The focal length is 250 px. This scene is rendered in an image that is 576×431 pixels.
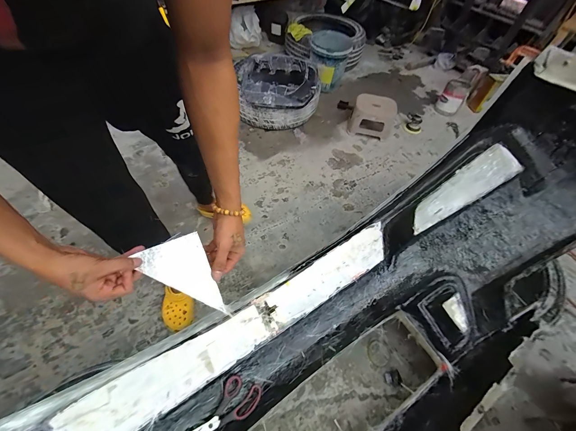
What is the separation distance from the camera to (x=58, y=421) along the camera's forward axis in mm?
466

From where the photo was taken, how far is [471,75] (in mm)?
1931

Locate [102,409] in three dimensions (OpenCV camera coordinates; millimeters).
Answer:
(-363, 381, 497)

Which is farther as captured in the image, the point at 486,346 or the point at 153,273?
the point at 486,346

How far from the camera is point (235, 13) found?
7.556 feet

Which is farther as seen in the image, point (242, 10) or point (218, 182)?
point (242, 10)

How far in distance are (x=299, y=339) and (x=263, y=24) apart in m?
2.683

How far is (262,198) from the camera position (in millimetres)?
1301

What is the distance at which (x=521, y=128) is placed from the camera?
2.435ft

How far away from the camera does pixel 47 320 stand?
911 millimetres

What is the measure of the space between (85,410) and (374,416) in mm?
798

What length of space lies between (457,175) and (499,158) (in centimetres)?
11.1

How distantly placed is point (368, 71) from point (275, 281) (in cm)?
223.1

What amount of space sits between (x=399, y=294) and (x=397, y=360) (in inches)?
12.32

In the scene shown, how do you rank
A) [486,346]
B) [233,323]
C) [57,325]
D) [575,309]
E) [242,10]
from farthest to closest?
[242,10]
[575,309]
[57,325]
[486,346]
[233,323]

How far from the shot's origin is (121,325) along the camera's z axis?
0.918 metres

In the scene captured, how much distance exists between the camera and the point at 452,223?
0.809 m

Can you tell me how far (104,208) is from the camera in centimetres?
58.5

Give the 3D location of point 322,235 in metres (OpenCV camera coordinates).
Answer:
(0.163, 0.097, 1.198)

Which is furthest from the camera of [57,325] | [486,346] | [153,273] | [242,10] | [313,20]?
[242,10]

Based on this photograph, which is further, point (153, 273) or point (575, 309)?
point (575, 309)

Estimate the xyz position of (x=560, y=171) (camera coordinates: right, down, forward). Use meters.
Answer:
(0.755, -0.123, 0.702)

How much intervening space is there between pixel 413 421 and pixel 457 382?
15.1 centimetres
